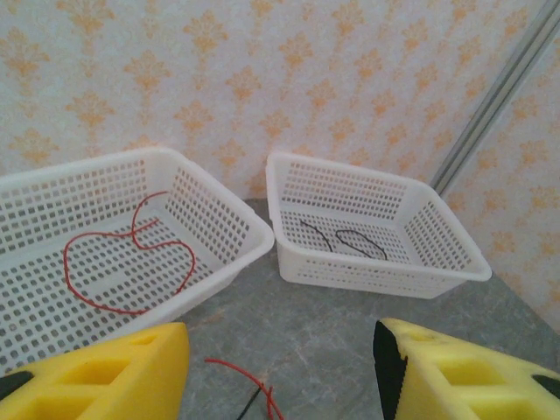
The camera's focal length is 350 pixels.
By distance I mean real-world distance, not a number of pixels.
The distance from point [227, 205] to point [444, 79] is 51 centimetres.
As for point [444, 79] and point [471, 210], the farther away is point [471, 210].
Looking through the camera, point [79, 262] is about 46 centimetres away.
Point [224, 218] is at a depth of 50 centimetres.
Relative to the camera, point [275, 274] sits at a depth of 54 centimetres.
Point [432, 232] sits 64 centimetres from the camera.
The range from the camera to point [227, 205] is 49 centimetres.
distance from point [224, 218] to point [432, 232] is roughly 40 centimetres
